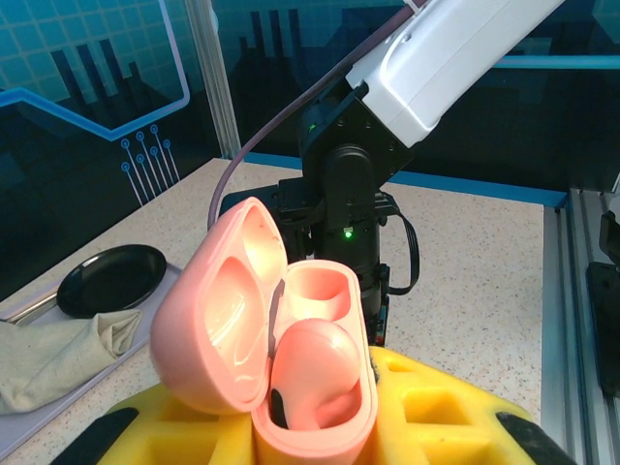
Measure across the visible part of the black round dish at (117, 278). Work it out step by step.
Real size ≈ 14.9 cm
Edge pixels: (57, 294), (166, 267)
Size in the image = √((166 - 57)² + (294 - 267)²) = 112 px
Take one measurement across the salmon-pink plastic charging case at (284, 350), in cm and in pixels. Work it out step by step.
Real size ≈ 3.8 cm
Edge pixels: (182, 273), (375, 419)
Size in the image = √((375 - 182)² + (419 - 273)²) = 242 px
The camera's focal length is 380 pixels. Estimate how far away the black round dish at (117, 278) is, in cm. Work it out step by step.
Depth = focal length · real size / size in the image = 380 · 14.9 / 112 = 50.6 cm
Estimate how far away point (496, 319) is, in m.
0.44
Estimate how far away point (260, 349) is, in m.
0.07
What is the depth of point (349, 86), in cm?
25.3
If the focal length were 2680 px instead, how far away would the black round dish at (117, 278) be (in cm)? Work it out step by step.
Depth = focal length · real size / size in the image = 2680 · 14.9 / 112 = 356.5 cm
